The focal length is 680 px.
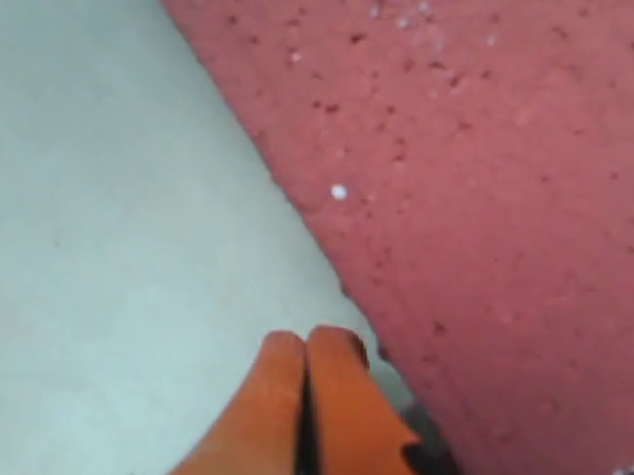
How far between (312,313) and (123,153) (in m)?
0.05

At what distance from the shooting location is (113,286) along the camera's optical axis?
149 mm

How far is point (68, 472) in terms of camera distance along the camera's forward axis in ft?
0.52

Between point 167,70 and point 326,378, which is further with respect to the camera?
point 167,70

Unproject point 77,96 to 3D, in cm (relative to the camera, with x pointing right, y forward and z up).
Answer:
(-4.9, 14.0, 2.9)

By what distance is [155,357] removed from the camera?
0.15 metres

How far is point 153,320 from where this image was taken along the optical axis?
151 millimetres

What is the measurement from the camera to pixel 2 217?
14.4 cm

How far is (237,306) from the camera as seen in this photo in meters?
0.15

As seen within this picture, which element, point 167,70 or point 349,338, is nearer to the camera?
point 349,338

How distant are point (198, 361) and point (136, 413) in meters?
0.02

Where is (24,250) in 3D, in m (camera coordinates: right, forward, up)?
(-0.062, 0.145, -0.003)

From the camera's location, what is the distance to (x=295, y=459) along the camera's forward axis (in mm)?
83

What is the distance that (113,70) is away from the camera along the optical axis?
0.14 metres

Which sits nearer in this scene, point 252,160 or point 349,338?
point 349,338

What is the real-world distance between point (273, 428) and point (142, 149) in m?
0.08

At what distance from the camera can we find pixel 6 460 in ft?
0.51

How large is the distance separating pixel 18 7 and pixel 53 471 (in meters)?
0.10

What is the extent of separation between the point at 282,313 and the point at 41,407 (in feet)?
0.19

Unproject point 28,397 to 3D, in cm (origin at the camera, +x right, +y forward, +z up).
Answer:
(-6.3, 15.2, -3.5)
